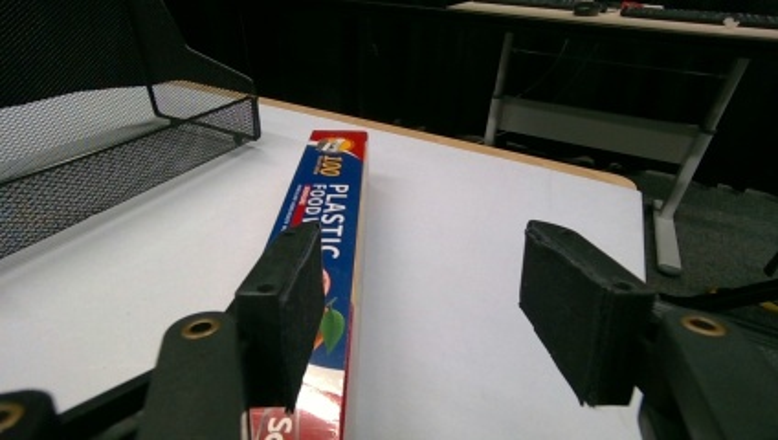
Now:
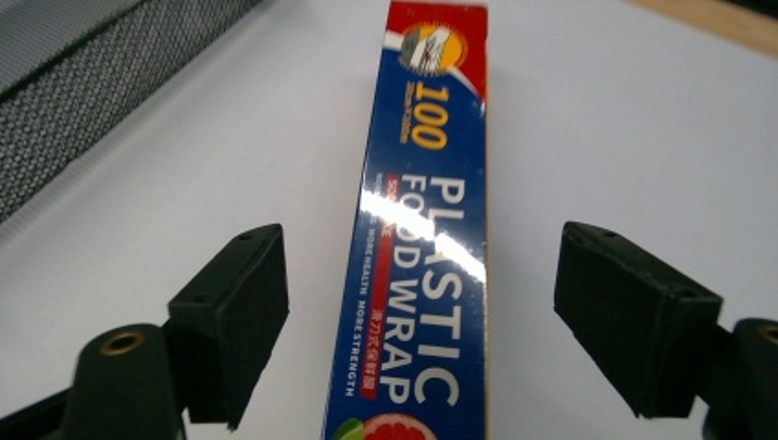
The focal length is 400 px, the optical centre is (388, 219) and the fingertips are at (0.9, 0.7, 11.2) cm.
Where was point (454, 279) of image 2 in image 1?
[339, 217]
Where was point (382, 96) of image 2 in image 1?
[304, 160]
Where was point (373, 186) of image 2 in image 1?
[295, 188]
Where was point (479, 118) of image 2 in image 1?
[359, 167]
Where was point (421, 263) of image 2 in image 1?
[321, 212]
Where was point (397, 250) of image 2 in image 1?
[307, 208]
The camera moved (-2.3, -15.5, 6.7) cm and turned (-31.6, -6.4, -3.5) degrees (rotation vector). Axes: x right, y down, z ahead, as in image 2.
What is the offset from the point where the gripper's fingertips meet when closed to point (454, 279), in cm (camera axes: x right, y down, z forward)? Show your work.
Match in image 1: (339, 217)
Lens distortion: small
With the camera's turn undone = (339, 217) rotated by (31.6, 6.4, 3.5) degrees = (388, -31)
Disparity in y = -31 - 279 = -310 px
Pixels from centre = -31 - 219 = -250 px
Depth = (focal length × move down - pixels from centre × move ahead) / disparity = (400 × (-15.5) - (-250) × 6.7) / (-310) = (-6200 - (-1675)) / (-310) = -4525 / (-310) = 14.6 cm
Right of the camera = (x - centre x) × depth / focal length = (454 - 388) × 14.6 / 400 = 2.4 cm
Down from the camera = (y - centre y) × depth / focal length = (279 - 219) × 14.6 / 400 = 2.2 cm
From the fingertips = (right, down, depth) - fingertips = (2.4, 2.2, 14.6) - (0.9, 0.7, 11.2) = (1.5, 1.5, 3.4) cm
Between the fingers? no
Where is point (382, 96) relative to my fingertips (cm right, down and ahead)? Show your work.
Match in image 1: (304, 160)
Lens distortion: small
With the camera's turn undone = (304, 160) rotated by (31.6, 6.4, 3.5) degrees = (346, -118)
Disparity in y = -118 - 96 = -214 px
Pixels from centre = -118 - 219 = -337 px
Depth = (focal length × move down - pixels from centre × move ahead) / disparity = (400 × (-15.5) - (-337) × 6.7) / (-214) = (-6200 - (-2257.9)) / (-214) = -3942.1 / (-214) = 18.4 cm
Right of the camera = (x - centre x) × depth / focal length = (382 - 388) × 18.4 / 400 = -0.3 cm
Down from the camera = (y - centre y) × depth / focal length = (96 - 219) × 18.4 / 400 = -5.7 cm
From the fingertips = (right, down, depth) - fingertips = (-0.3, -5.7, 18.4) - (0.9, 0.7, 11.2) = (-1.2, -6.4, 7.2) cm
Between the fingers? no
